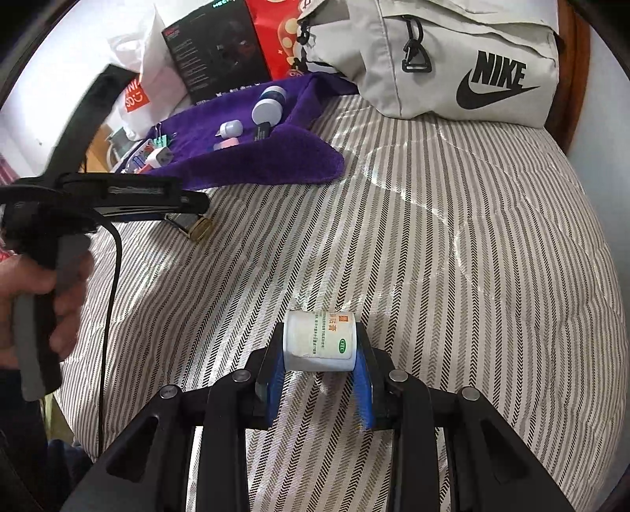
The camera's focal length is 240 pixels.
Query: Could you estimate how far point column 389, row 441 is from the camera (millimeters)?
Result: 93 millimeters.
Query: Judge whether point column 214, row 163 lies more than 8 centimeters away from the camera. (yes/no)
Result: Yes.
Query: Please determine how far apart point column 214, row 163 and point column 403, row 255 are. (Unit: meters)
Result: 0.179 meters.
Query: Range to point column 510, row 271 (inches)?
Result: 4.8 inches.
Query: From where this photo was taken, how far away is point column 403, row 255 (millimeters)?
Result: 143 millimeters.
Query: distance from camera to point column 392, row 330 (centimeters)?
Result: 12.2 centimeters.
